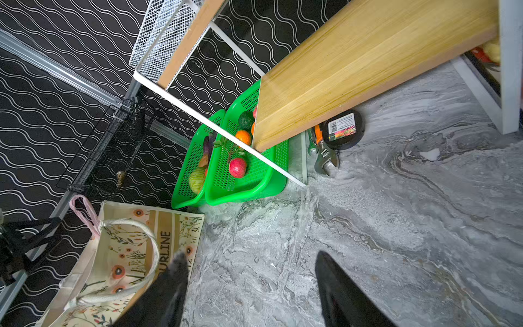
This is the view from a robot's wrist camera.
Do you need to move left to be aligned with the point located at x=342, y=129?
No
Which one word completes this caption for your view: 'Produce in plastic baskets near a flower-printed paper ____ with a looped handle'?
Bag
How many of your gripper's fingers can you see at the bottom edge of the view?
Two of my gripper's fingers are visible.
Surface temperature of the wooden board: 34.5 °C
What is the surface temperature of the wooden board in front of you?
34.5 °C
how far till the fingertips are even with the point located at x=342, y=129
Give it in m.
0.296m
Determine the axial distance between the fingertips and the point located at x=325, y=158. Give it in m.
0.281m
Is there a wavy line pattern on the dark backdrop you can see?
Yes, there is.
